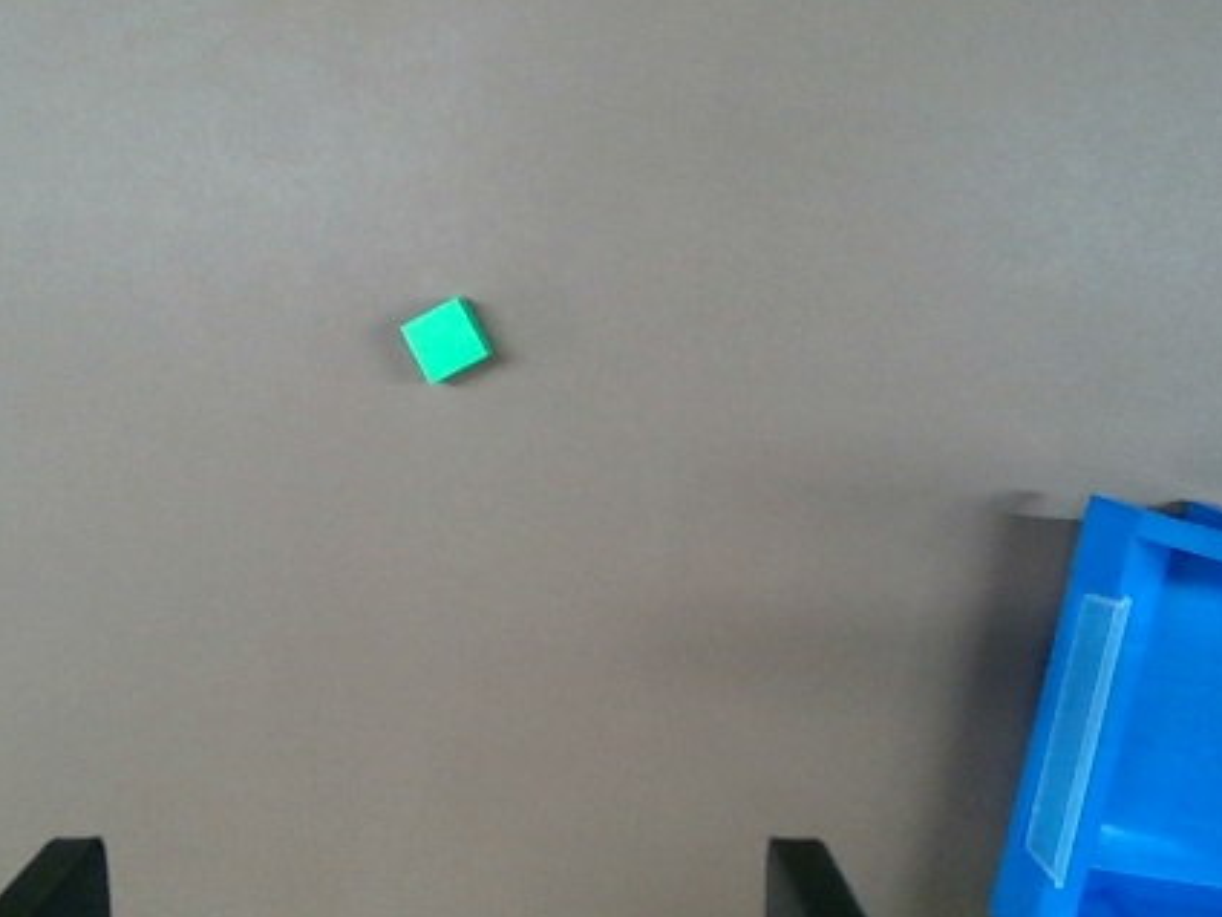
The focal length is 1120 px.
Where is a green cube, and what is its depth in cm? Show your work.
Position in the image: (448, 341)
Edges: (413, 356), (480, 323)
Apparent size = √((480 − 413)² + (356 − 323)²) = 75 px
Real size ≈ 4.0 cm
Distance = focal length × real size / apparent size = 1120 × 4.0 / 75 = 59.7 cm
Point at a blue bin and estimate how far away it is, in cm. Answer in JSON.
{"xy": [1214, 837], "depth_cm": 64.0}
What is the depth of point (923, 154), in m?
0.586
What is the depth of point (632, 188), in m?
0.600
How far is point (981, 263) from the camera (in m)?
0.593
